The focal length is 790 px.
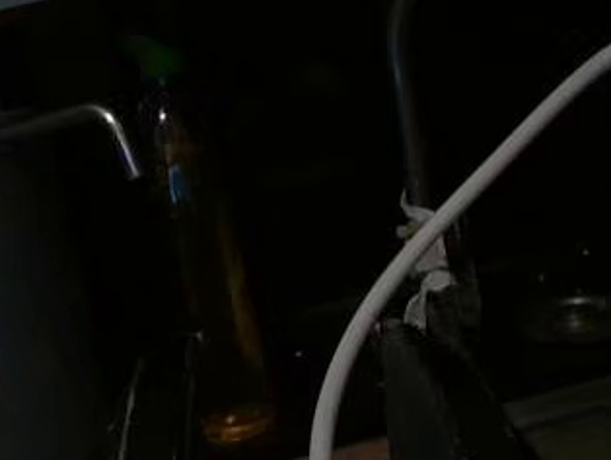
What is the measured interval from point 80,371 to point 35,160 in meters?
0.13

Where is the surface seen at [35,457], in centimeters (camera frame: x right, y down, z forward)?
(-15.5, 13.1, 44.3)

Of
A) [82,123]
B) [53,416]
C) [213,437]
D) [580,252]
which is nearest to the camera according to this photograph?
[82,123]

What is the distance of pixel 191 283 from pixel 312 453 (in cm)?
17.3

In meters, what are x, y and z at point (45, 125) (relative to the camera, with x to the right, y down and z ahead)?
(-0.131, -0.053, 0.391)

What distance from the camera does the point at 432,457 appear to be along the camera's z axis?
0.276 ft

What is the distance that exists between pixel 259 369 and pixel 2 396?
0.17 m

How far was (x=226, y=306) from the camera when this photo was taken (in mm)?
512

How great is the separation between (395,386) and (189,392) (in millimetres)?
30

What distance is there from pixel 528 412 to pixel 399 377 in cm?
46.1

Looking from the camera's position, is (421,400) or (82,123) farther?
(82,123)

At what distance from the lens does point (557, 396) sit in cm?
53.9

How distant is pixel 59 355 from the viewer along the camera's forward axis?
45.0cm

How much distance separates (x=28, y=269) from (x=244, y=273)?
14.3cm

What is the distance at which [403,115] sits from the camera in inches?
21.16

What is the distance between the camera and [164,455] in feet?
0.25

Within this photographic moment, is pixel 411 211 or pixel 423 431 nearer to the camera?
pixel 423 431

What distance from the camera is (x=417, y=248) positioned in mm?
435

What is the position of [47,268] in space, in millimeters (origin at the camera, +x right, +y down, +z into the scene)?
(-148, 22, 444)

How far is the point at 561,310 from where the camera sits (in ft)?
1.99

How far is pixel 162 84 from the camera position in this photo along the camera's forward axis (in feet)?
1.65

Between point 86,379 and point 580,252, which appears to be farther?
point 580,252

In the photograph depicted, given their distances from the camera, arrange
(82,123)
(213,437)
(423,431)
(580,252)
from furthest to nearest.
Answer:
(580,252)
(213,437)
(82,123)
(423,431)
